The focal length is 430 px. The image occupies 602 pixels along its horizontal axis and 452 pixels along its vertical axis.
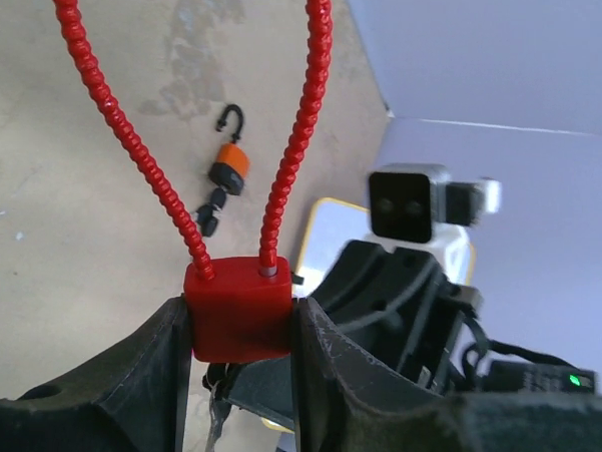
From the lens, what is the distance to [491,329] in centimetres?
76.9

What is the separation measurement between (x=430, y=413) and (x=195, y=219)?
42.9 cm

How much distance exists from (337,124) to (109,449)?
68.2 centimetres

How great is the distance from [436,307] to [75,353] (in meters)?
0.30

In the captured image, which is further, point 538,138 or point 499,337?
point 538,138

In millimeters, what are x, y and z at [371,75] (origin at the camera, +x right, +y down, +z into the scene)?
(124, -270, 790)

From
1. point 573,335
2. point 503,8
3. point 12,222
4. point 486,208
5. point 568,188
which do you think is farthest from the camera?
point 568,188

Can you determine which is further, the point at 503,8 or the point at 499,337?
the point at 499,337

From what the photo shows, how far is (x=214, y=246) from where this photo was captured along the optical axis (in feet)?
1.60

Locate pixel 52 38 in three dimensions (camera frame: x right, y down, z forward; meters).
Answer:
(-0.169, -0.127, 0.280)

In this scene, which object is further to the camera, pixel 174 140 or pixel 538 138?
pixel 538 138

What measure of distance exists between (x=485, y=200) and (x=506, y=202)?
0.66m

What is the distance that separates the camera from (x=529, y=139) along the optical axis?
2.812 feet

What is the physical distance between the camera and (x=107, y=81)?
12.73 inches

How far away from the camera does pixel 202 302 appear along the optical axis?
0.417 ft

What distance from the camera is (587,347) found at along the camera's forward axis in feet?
2.33

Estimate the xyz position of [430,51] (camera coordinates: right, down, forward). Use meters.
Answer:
(0.213, -0.290, 0.737)

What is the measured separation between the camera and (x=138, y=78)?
1.143ft

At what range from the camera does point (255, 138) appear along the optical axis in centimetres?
51.6

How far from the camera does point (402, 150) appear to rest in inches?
37.23

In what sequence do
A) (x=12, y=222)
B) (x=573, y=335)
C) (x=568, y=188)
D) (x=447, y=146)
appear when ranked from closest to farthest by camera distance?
1. (x=12, y=222)
2. (x=573, y=335)
3. (x=568, y=188)
4. (x=447, y=146)

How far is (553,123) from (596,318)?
350 millimetres

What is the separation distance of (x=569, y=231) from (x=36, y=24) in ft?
2.71
